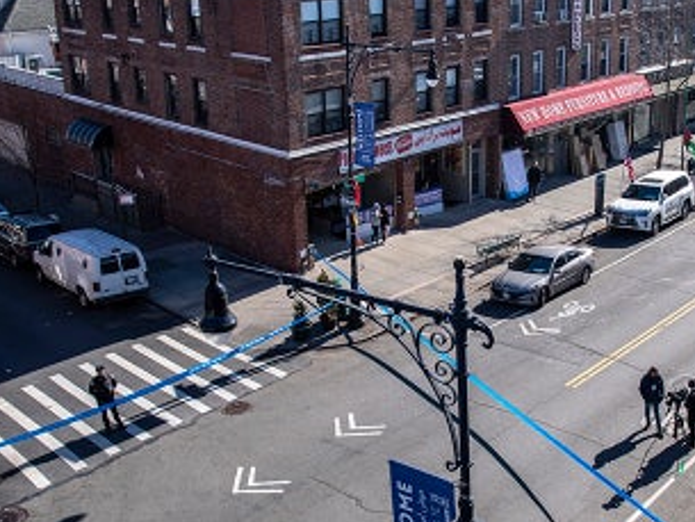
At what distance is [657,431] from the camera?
2096 centimetres

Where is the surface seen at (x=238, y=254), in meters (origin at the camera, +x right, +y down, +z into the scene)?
(-3.90, -0.24, 35.40)

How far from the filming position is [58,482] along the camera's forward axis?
20.9 m

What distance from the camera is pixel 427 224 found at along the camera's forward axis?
37650 millimetres

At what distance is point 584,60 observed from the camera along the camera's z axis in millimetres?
44182

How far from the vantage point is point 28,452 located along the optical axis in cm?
2238

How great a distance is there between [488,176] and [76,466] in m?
24.1

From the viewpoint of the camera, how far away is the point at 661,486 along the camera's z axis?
18967 millimetres

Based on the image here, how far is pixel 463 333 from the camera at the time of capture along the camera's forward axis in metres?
9.91

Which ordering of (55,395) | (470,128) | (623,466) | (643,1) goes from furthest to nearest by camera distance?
(643,1), (470,128), (55,395), (623,466)

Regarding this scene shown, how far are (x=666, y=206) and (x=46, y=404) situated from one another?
76.5 feet

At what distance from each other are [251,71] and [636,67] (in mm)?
23843

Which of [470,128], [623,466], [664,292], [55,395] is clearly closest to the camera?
[623,466]

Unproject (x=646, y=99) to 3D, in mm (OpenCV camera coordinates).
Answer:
(14895, -8095, 46477)

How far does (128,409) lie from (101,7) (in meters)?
21.6

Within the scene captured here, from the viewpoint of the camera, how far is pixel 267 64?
31658 millimetres

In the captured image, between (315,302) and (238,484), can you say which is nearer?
(238,484)

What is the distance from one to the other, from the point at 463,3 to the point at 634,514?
24093 millimetres

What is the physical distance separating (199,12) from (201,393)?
1553 cm

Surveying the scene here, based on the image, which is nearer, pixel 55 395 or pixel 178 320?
pixel 55 395

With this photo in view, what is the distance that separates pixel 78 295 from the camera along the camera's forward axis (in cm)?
3109

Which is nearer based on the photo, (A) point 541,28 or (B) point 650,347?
(B) point 650,347

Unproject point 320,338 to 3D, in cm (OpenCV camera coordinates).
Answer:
(-74, 221, 2748)
